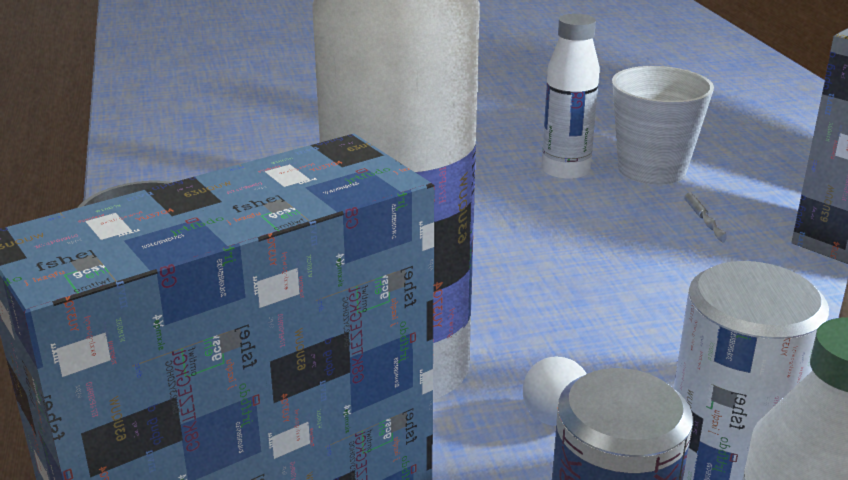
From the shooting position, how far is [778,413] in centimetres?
39.6

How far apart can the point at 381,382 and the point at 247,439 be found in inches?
2.50

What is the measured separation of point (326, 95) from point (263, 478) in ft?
0.689

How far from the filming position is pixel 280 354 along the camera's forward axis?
1.316ft

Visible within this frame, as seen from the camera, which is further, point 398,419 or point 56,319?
point 398,419

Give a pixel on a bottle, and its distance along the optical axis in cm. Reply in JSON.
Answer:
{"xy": [571, 99], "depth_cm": 84.8}

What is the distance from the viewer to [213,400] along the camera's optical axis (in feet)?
1.284

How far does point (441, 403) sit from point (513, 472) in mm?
71

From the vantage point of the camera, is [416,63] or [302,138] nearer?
[416,63]

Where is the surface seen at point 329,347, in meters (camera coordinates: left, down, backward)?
(0.038, 0.043, -0.415)

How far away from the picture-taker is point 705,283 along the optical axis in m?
0.507

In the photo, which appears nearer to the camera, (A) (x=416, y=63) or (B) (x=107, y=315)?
(B) (x=107, y=315)

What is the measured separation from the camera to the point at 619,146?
0.879 m

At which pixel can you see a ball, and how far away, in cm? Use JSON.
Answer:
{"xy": [548, 386], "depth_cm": 57.9}

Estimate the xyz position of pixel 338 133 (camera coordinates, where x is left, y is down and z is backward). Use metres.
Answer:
(0.045, -0.056, -0.542)

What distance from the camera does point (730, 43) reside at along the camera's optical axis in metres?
1.189

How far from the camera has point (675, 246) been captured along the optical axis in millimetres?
782

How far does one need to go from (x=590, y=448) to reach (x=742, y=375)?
13.1 cm

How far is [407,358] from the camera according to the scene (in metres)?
0.444
